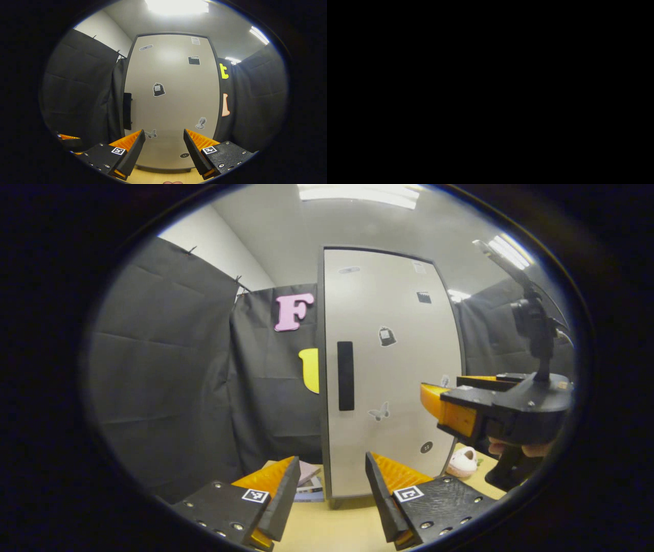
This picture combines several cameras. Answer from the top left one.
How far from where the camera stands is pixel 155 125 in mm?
271

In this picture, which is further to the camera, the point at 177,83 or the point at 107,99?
the point at 107,99

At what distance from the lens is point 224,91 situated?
87.2 centimetres

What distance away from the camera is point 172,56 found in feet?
0.94

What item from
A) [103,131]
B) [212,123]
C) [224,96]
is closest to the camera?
[212,123]

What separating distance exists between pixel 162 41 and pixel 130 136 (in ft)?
1.31

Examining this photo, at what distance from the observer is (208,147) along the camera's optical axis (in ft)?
0.21

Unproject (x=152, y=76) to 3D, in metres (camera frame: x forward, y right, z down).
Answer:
(0.289, -0.043, -0.070)

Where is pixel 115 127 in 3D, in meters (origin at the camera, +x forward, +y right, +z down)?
(0.796, -0.598, 0.475)

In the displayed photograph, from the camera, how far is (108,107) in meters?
0.86

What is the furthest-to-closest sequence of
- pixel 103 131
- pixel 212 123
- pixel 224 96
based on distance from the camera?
pixel 224 96, pixel 103 131, pixel 212 123

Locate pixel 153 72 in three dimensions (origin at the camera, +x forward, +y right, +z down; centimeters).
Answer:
(29.0, -3.7, -9.0)

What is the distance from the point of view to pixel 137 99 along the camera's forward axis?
287 mm

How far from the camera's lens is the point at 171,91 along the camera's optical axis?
0.27 meters

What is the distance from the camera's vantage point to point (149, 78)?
0.949 feet

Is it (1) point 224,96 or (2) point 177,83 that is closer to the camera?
(2) point 177,83

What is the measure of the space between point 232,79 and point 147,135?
1158mm

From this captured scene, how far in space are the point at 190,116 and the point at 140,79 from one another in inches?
9.26

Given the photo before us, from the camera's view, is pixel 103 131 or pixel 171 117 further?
pixel 103 131

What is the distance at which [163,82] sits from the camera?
0.28 m

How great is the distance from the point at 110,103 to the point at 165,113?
0.93 meters

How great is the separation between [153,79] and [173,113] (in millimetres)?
152

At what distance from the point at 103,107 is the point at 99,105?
0.06m
